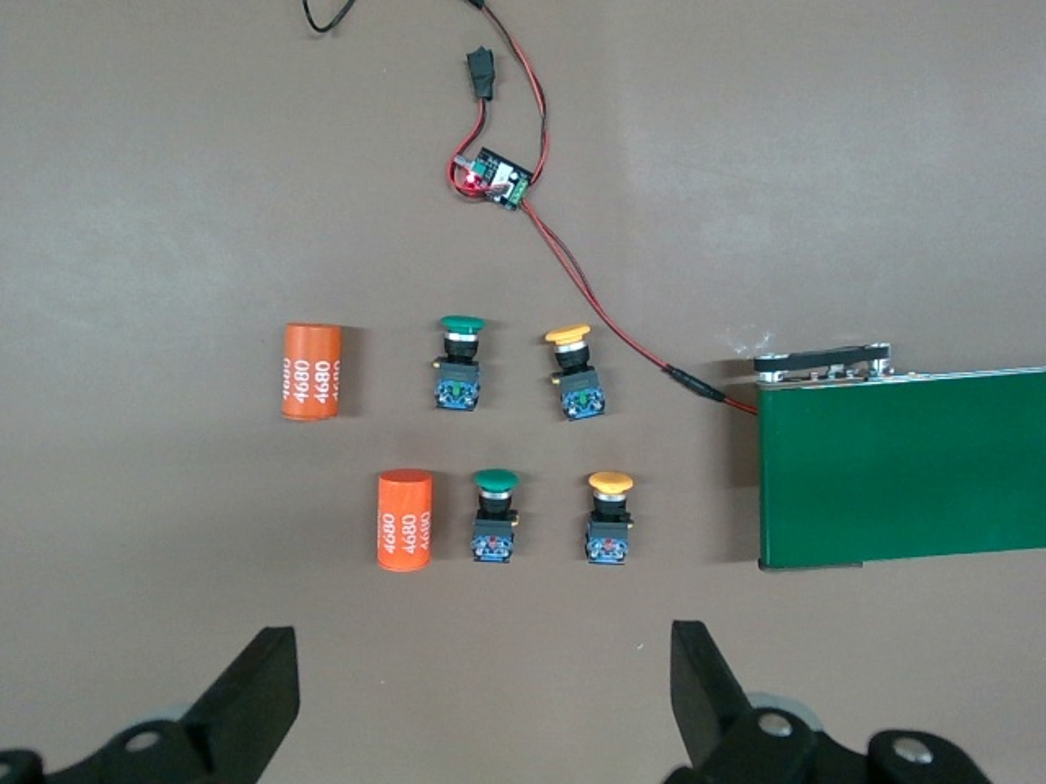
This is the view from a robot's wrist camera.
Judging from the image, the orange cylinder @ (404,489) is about three inches long.
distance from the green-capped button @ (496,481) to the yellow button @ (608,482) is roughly four inches
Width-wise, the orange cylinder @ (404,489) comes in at two inches.
